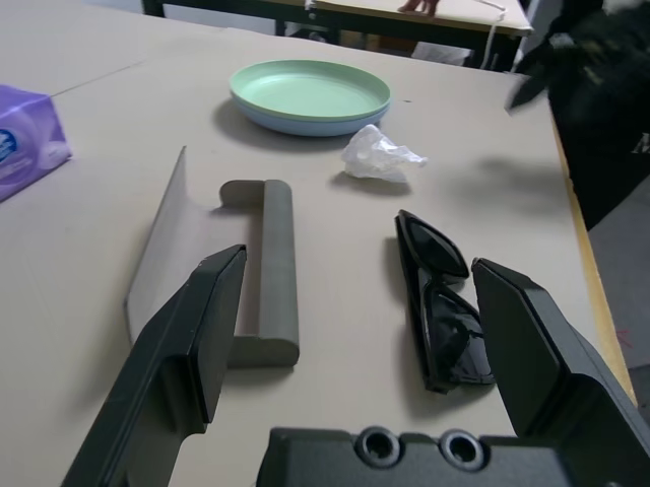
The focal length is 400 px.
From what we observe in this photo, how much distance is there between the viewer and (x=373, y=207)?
1.160ft

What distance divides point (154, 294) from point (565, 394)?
228 millimetres

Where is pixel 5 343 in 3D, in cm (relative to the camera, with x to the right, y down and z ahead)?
(-18.0, 5.5, 22.4)

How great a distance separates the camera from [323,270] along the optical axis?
0.949ft

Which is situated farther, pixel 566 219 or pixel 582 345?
pixel 566 219

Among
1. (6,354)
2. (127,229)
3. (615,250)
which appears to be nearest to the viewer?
(6,354)

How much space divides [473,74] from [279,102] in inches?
14.82

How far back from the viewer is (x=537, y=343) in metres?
0.085

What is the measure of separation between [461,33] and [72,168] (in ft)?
3.503

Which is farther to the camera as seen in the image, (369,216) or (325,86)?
(325,86)

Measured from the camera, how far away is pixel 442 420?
0.692ft

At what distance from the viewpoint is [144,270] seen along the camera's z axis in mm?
212

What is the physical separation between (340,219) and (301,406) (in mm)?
167

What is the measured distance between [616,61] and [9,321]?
0.499m

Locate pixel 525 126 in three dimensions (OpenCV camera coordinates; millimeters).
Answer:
(263, -157, 517)

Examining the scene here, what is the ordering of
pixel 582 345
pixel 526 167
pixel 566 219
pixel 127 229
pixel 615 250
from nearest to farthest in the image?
pixel 582 345, pixel 127 229, pixel 566 219, pixel 526 167, pixel 615 250

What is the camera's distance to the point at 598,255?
1.515 metres

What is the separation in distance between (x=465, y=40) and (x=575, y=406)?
4.000 feet

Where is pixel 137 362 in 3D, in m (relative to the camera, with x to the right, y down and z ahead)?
(-0.035, 0.022, 0.074)

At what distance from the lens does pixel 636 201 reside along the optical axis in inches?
72.44

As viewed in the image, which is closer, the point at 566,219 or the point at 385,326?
the point at 385,326

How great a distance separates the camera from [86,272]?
0.884ft

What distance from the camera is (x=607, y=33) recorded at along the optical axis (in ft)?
1.121
